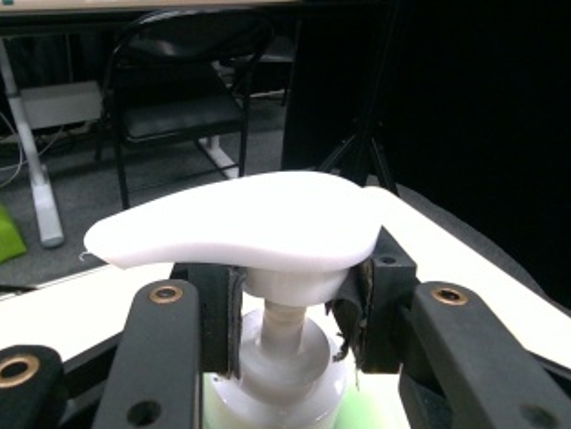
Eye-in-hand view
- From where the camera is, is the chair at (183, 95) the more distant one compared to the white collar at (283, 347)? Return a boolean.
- True
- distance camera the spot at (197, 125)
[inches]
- 46.3 in.
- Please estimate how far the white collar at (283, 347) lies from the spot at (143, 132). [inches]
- 42.9 in.
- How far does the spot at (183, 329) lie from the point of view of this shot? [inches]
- 2.5 in.
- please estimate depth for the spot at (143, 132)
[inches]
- 42.7 in.
